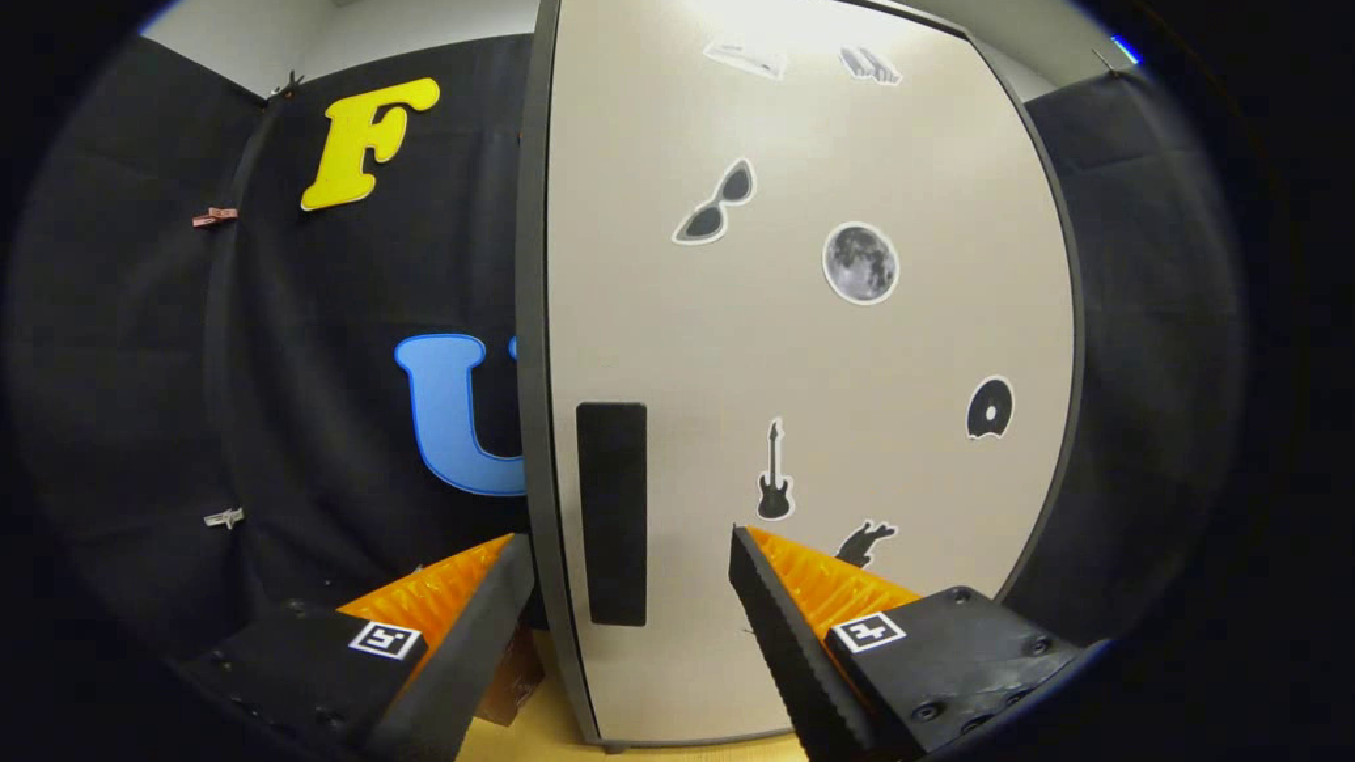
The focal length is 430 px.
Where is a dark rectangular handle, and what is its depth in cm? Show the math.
Pixel: (613, 513)
Edge pixels: (581, 514), (646, 514)
Size in the image = 646 - 581 = 65 px
True size: about 3.3 cm
Depth = focal length * true size / size in the image = 430 * 3.3 / 65 = 21.8 cm
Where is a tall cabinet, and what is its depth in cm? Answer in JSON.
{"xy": [816, 363], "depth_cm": 20.1}
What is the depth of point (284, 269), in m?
0.61
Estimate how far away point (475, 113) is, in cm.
62.1
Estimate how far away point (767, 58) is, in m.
0.19
